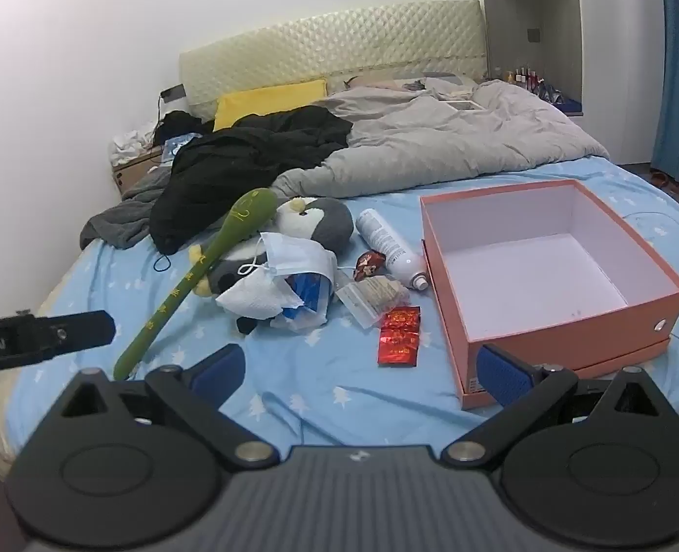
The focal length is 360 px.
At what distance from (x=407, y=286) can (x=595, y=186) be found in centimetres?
60.1

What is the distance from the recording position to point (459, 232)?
627 millimetres

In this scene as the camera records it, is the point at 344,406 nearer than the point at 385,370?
Yes

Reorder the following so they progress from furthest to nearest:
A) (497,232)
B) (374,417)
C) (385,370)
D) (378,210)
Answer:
(378,210) → (497,232) → (385,370) → (374,417)

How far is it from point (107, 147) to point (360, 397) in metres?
2.081

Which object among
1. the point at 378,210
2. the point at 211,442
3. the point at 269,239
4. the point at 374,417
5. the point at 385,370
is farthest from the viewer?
the point at 378,210

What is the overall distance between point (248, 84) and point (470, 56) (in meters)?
1.312

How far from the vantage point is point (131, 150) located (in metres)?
1.758

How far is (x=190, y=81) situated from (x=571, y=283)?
220.8cm

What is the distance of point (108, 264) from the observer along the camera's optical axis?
0.866m

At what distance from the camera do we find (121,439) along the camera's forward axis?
2.16 inches

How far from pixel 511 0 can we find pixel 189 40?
1.972 metres

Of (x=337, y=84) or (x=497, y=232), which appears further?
(x=337, y=84)

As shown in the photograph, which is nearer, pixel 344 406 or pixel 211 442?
pixel 211 442

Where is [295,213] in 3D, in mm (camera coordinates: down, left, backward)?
(-115, 81, -658)

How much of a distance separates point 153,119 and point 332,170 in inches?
69.24

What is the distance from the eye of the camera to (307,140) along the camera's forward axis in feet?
3.076

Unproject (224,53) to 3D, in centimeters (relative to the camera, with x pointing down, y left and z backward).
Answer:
(-128.2, 69.3, -175.2)

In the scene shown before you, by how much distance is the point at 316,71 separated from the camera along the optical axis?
1.827m

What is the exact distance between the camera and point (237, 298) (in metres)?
0.547

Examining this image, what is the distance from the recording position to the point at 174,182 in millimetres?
860

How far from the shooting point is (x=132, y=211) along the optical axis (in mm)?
1073

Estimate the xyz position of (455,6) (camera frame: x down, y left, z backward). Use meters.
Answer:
(-1.533, -0.640, -1.570)
